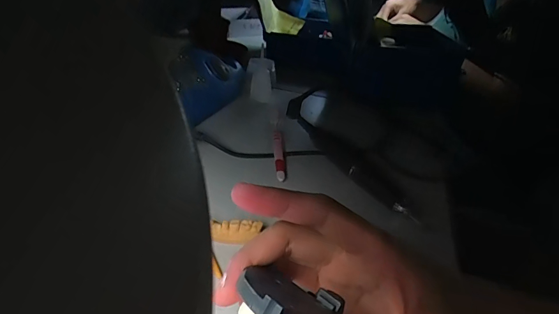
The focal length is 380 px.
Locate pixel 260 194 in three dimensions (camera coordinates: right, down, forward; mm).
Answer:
(-10, 18, 187)

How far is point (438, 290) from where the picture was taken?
20.9 centimetres

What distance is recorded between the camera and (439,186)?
1.457 feet

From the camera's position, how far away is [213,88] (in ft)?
1.779

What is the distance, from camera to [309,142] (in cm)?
47.8

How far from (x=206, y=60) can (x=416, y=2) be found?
0.722 m

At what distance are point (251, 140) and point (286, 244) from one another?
0.302 metres

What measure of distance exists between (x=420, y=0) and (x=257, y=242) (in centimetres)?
106.5

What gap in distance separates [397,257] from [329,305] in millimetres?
45

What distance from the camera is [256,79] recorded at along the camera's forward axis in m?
0.591

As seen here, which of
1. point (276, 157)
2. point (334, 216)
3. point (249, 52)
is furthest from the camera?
point (249, 52)

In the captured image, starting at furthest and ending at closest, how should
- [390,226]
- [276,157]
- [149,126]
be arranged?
1. [149,126]
2. [276,157]
3. [390,226]

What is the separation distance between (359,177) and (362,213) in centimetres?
4.6

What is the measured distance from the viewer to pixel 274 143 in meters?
0.474

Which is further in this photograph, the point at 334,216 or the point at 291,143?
the point at 291,143

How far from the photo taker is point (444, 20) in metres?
1.079

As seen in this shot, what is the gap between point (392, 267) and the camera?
201 mm

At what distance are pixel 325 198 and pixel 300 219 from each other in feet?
0.063

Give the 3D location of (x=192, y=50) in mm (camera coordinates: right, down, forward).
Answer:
(-124, -152, 545)

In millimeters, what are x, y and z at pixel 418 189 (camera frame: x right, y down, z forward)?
(157, 36, 434)

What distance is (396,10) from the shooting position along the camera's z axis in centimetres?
101.4

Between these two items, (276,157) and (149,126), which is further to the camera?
(149,126)

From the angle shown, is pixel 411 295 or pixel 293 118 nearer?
pixel 411 295
